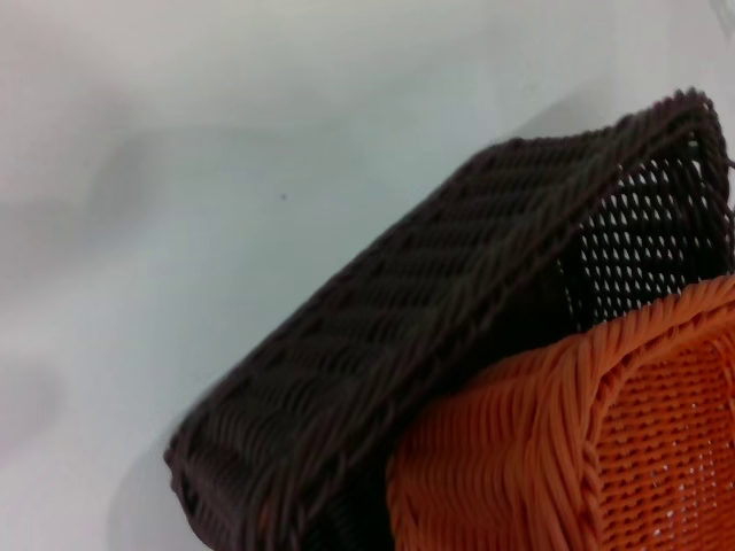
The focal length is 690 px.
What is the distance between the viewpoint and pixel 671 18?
18.45 inches

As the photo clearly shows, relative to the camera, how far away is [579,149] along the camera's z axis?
0.923ft

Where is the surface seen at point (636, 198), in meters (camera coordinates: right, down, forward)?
(0.133, -0.040, 0.357)

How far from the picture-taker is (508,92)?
364 mm

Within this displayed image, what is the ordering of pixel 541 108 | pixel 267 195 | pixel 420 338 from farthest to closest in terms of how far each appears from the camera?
pixel 541 108 > pixel 267 195 > pixel 420 338

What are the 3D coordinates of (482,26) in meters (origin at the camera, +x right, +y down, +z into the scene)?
(0.053, -0.123, 0.343)

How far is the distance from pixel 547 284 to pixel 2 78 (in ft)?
0.935

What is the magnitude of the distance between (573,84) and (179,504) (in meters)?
0.305

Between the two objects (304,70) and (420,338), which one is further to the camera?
(304,70)

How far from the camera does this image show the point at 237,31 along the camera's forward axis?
0.255 meters

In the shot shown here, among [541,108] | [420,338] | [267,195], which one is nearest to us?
[420,338]

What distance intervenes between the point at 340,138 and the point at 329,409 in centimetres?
13.6

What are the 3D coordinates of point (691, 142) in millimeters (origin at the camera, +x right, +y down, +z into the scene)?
(144, -61, 320)

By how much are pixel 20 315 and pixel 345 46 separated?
0.529 ft

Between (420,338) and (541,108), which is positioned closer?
(420,338)

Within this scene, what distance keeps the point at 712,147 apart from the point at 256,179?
0.667 feet

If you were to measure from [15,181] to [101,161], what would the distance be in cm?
2.7

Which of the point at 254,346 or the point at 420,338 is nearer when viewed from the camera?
the point at 420,338

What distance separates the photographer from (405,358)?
0.204 metres

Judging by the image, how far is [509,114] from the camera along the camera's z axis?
1.205 feet

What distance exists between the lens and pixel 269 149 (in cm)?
27.1

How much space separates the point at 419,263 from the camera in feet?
0.883

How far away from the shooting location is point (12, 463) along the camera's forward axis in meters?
0.225
